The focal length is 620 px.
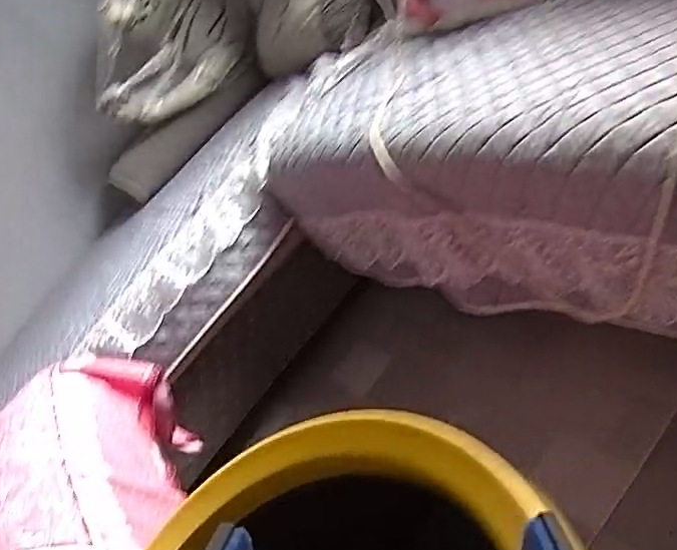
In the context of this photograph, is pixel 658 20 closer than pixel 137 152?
Yes

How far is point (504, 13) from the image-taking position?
35.71 inches

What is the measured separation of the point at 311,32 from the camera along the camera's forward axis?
1.475 meters

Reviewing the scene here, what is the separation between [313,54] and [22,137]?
1057 millimetres

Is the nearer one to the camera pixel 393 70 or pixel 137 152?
pixel 393 70

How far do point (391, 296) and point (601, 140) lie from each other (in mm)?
867

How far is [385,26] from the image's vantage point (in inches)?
53.88

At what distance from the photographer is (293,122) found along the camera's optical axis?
3.991 feet

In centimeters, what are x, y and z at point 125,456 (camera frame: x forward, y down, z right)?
(63.0, 19.1, -23.7)

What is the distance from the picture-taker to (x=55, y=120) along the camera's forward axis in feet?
6.277

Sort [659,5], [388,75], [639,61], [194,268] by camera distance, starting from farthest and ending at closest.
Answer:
[194,268], [388,75], [659,5], [639,61]

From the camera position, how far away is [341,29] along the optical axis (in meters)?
1.429

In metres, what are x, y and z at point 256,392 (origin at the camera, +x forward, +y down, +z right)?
(1.318, 0.252, -0.180)

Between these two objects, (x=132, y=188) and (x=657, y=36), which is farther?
(x=132, y=188)

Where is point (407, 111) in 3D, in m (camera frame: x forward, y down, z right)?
(0.805, -0.221, 0.089)

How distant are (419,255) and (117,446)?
492 millimetres

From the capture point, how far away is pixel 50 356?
1289 mm

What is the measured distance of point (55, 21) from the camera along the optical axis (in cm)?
185.6

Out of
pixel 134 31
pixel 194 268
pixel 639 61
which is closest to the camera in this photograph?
pixel 639 61

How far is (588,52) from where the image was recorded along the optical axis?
609 millimetres

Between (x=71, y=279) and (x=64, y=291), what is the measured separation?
74mm

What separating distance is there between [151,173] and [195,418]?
2.814ft

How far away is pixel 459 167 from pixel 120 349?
0.762 metres
